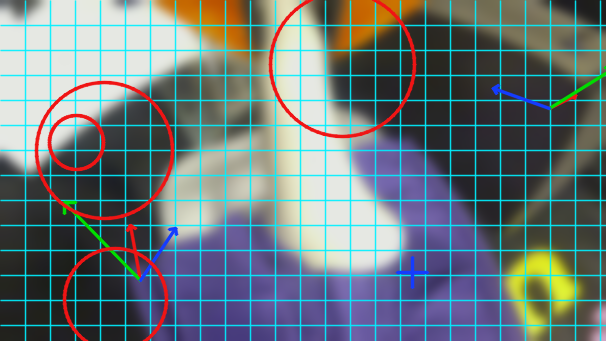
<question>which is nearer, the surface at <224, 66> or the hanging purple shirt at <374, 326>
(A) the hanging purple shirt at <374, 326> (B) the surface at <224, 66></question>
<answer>A</answer>
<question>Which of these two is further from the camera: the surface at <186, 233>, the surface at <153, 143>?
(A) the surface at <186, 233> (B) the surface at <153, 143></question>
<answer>B</answer>
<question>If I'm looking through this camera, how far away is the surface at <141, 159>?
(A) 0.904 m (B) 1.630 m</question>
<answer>A</answer>
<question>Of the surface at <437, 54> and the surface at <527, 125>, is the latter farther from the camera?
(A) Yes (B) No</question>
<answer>B</answer>
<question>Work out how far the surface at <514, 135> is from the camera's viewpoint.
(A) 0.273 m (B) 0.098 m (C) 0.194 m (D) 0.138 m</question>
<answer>A</answer>
